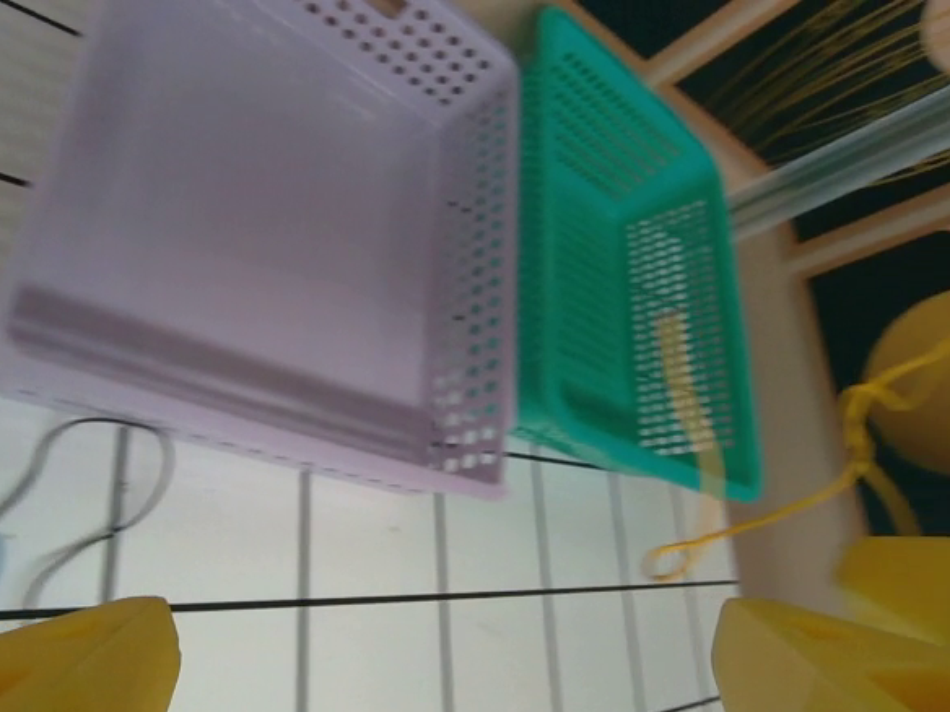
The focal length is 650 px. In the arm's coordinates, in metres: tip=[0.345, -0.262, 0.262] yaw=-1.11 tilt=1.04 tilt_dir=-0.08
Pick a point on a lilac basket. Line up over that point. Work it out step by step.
Lilac basket: at (261, 267)
Where the gripper would land: (48, 635)
Gap right in the image: about 0.071 m
Gap up in the image: about 0.207 m
Image right, in the arm's axes = (cos(yaw), sin(yaw)) = (cos(-1.11), sin(-1.11)) = (0.445, -0.896)
Image up, in the arm's axes = (-sin(yaw), cos(yaw)) = (0.896, 0.445)
Move = gap right * image right + gap up * image up = 0.071 * (0.445, -0.896) + 0.207 * (0.896, 0.445) = (0.217, 0.028) m
Target = tip + move = (0.345, -0.262) + (0.217, 0.028) = (0.562, -0.234) m
Distance to move = sqrt(0.217^2 + 0.028^2) = 0.219 m
Lined up already (within 0.02 m)? 0.219 >= 0.02, so no
